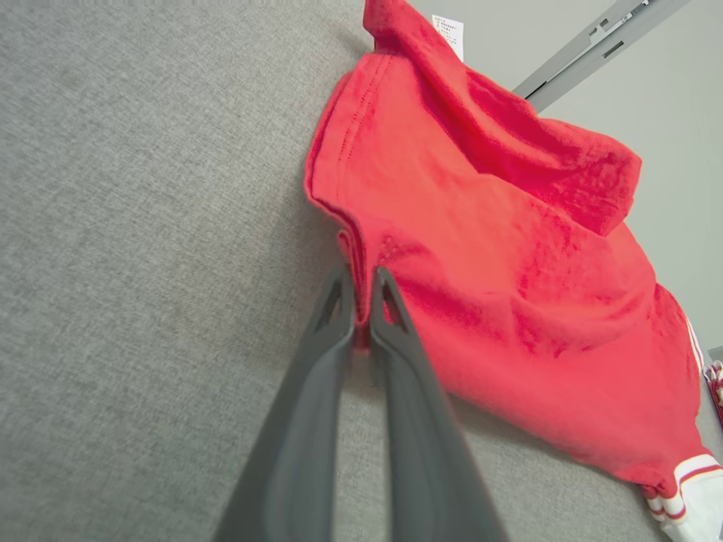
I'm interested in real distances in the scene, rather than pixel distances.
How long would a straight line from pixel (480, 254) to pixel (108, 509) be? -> 8.2 in
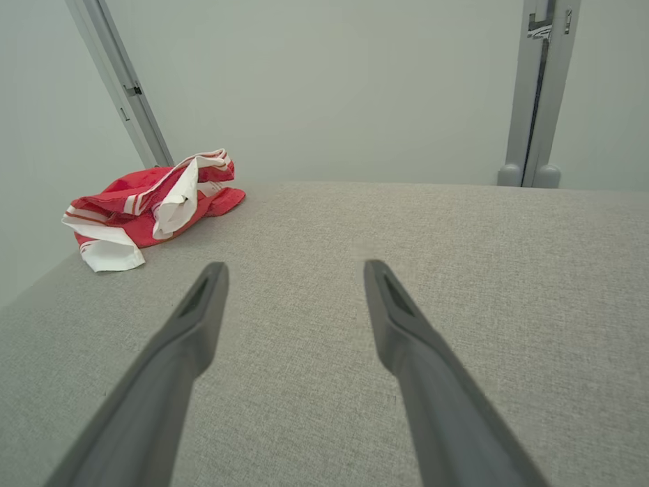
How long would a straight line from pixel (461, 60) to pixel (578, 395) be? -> 24.5 in
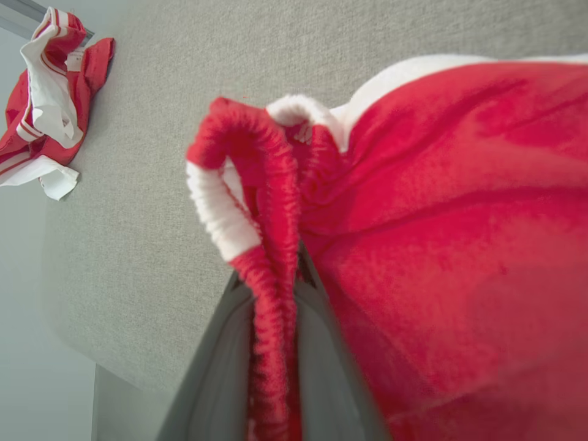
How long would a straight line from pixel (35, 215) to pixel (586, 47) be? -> 39.1 in
